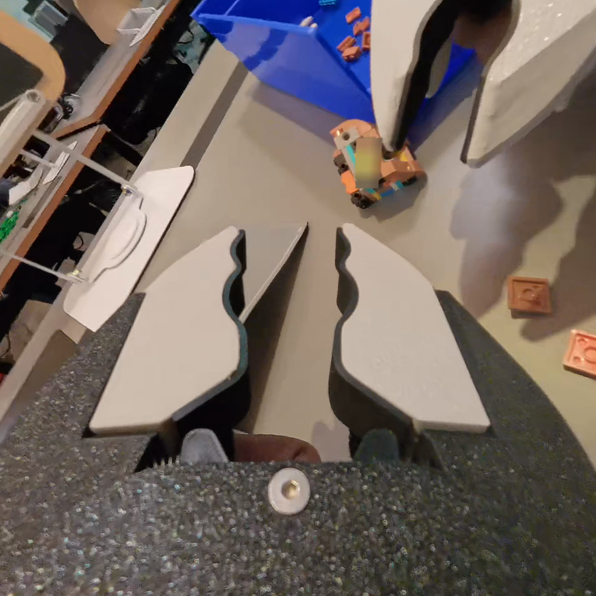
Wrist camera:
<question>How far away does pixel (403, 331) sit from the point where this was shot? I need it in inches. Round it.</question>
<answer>3 inches</answer>
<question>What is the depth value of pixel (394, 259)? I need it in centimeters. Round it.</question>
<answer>11 centimeters</answer>
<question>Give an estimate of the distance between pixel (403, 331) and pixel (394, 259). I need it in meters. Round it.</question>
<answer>0.03 meters</answer>
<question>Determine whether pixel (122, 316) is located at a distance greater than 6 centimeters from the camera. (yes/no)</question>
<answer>yes</answer>
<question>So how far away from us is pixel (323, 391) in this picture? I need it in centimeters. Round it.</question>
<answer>21 centimeters</answer>
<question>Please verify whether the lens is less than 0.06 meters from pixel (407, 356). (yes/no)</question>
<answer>no</answer>
